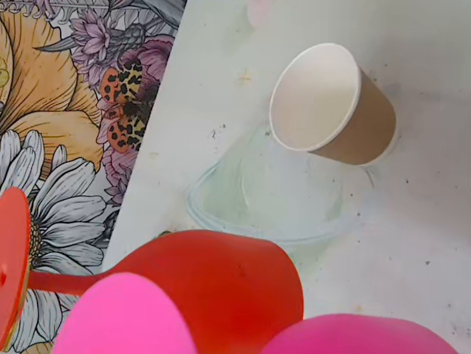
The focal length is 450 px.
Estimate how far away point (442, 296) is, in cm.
34.2
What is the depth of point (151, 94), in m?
0.81
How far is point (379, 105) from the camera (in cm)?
36.9
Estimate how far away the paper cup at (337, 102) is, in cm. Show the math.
True size ~ 10.4 cm
Edge pixels: (275, 87), (395, 116)
Size in pixels = sqrt((395 - 275)**2 + (116 - 87)**2) = 123 px
Distance = focal length * true size / size in pixels = 450 * 10.4 / 123 = 38.0 cm
